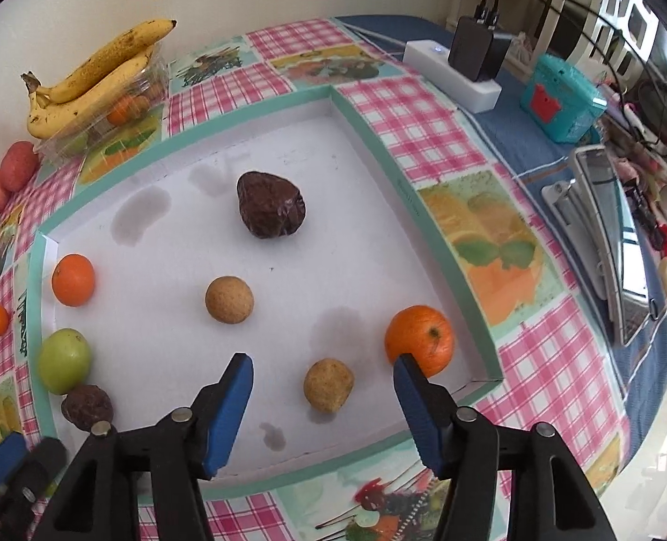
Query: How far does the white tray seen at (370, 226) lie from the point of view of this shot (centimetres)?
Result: about 17.6 cm
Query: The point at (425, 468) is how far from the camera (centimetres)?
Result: about 12.6 cm
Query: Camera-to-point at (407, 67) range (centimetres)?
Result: about 25.4 cm
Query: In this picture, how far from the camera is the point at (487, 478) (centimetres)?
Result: about 4.7 cm
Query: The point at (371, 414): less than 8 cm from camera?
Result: nope
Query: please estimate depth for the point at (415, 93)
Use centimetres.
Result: about 22.7 cm
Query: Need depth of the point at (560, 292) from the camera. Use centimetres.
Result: about 16.4 cm
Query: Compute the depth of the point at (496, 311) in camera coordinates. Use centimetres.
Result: about 16.0 cm
